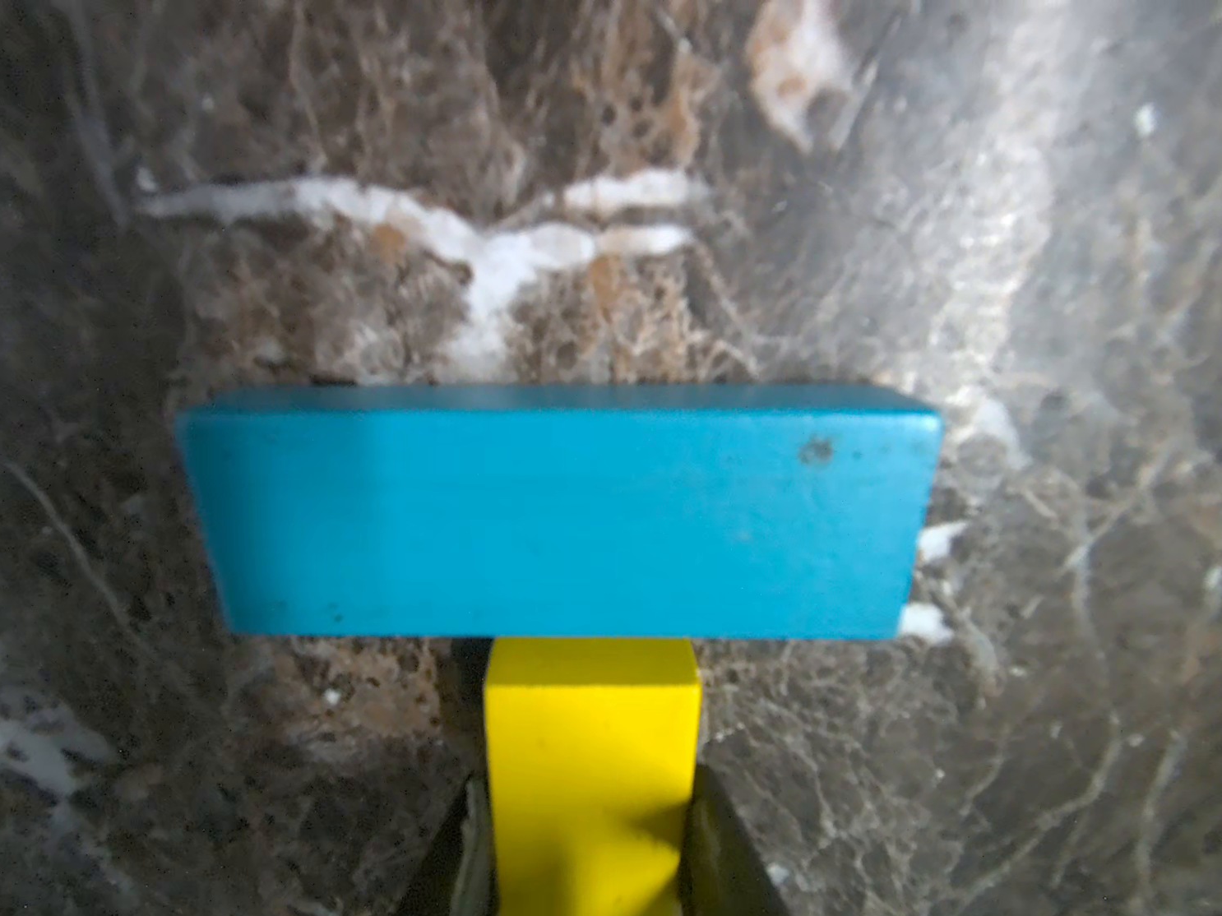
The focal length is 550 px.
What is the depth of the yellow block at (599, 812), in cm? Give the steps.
Real span ≈ 2.8 cm
Edge pixels: (492, 812), (685, 812)
Apparent span = 685 - 492 = 193 px
Depth = focal length * real span / apparent span = 550 * 2.8 / 193 = 8.0 cm
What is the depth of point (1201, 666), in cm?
8.9
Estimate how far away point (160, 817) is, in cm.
10.6
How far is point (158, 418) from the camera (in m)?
0.08
